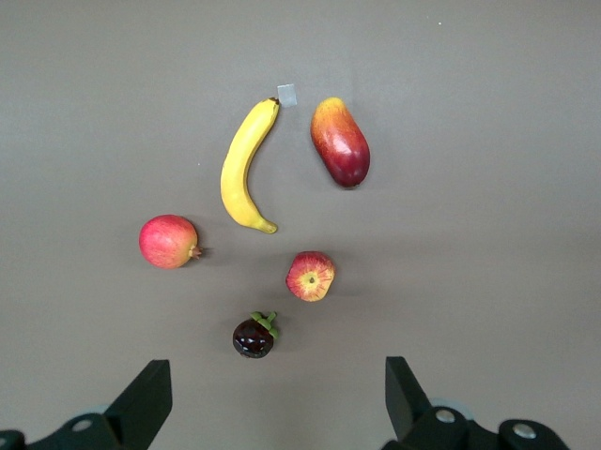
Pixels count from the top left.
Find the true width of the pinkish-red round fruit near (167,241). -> about 76 mm
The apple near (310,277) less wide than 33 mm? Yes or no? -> no
